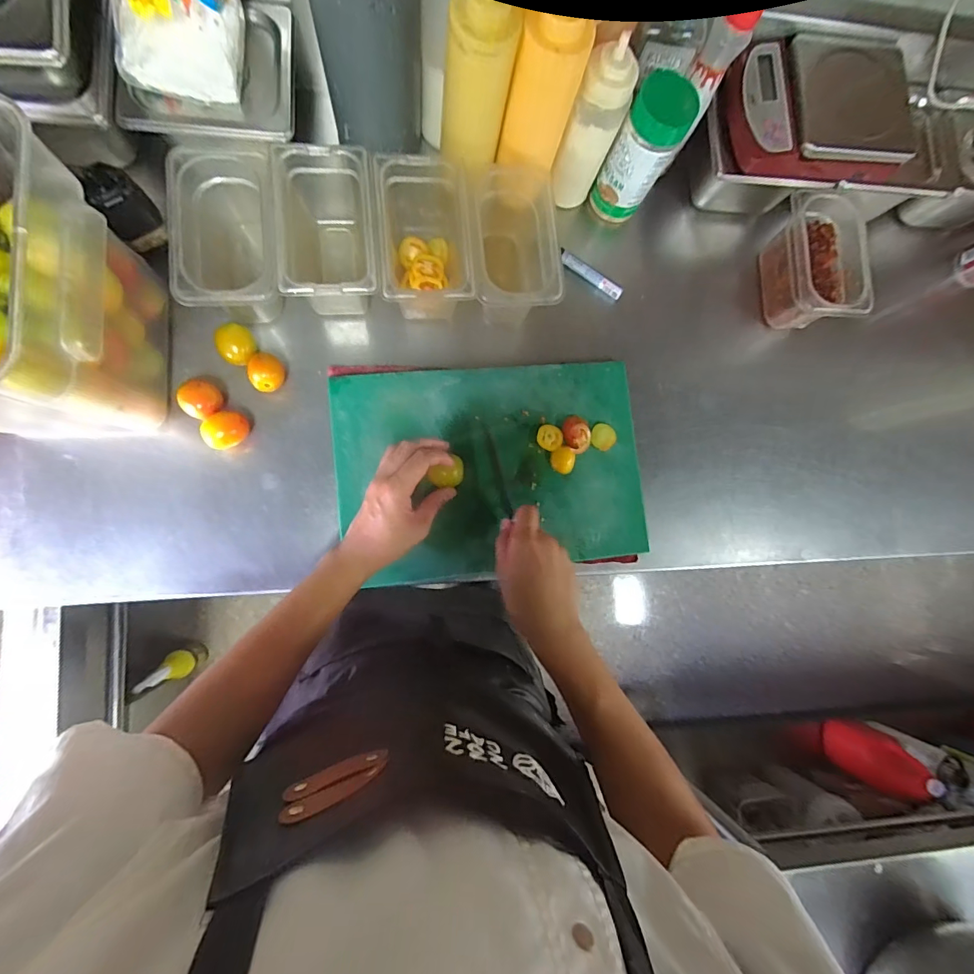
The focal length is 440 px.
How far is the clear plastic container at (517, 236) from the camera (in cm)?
57.8
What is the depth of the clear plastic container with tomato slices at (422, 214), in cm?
54.3
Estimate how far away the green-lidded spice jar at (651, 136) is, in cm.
56.6
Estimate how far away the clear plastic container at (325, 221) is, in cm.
54.0
